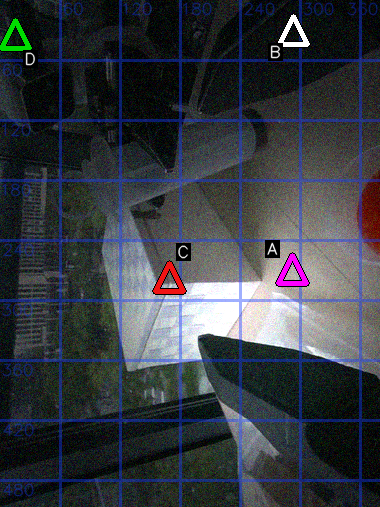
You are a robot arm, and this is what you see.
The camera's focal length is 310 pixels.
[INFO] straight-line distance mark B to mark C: 36.5 cm.
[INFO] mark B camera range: 6.5 cm.
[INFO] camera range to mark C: 41.8 cm.
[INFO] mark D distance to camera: 19.1 cm.
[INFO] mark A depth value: 42.3 cm.
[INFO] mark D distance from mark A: 37.2 cm.
